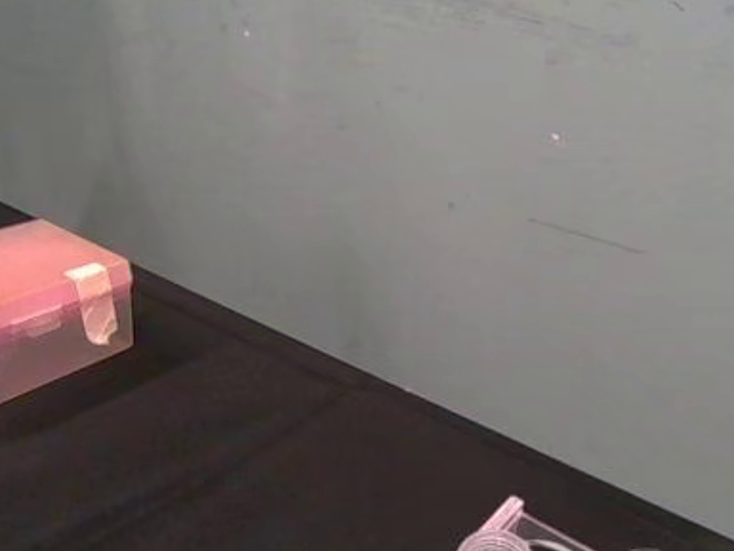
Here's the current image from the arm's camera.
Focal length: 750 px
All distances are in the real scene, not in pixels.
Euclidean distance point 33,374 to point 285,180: 553 millimeters
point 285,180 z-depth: 922 millimeters
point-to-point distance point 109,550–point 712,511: 631 millimeters
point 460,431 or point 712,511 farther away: Point 712,511
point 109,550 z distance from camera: 319 millimeters
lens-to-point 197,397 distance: 413 millimeters
